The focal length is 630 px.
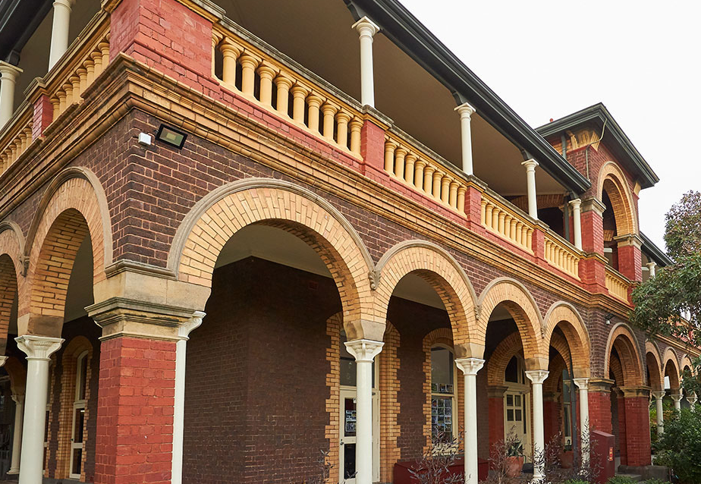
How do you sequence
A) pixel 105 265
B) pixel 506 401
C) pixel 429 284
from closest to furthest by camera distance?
pixel 105 265
pixel 429 284
pixel 506 401

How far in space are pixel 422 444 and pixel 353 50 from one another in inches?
314

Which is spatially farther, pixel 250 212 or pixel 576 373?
pixel 576 373

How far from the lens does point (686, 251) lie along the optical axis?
1572 centimetres

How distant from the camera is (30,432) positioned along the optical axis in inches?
263

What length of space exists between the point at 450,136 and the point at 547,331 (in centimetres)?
465

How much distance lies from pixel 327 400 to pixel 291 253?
2759 millimetres

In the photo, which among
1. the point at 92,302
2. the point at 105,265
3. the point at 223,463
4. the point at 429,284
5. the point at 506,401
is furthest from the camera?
the point at 506,401

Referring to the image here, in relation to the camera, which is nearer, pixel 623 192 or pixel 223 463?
pixel 223 463

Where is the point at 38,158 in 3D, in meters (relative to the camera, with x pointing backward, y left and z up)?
(-7.46, 3.73, 1.00)

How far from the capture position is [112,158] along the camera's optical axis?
19.2 feet

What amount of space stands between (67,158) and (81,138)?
1.63 feet

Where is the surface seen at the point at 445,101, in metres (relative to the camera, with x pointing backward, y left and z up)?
(-12.01, -1.79, 2.65)

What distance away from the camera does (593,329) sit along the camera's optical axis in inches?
598

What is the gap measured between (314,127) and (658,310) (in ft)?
34.5

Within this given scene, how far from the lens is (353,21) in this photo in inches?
385

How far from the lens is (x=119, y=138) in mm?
5810

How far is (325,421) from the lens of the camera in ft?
35.8

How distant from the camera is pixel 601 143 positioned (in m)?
17.3

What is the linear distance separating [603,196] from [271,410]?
13.9 m

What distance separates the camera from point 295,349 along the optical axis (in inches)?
420

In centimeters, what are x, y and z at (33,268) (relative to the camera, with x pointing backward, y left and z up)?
(-715, 364, -31)

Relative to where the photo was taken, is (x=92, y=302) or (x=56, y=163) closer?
(x=56, y=163)
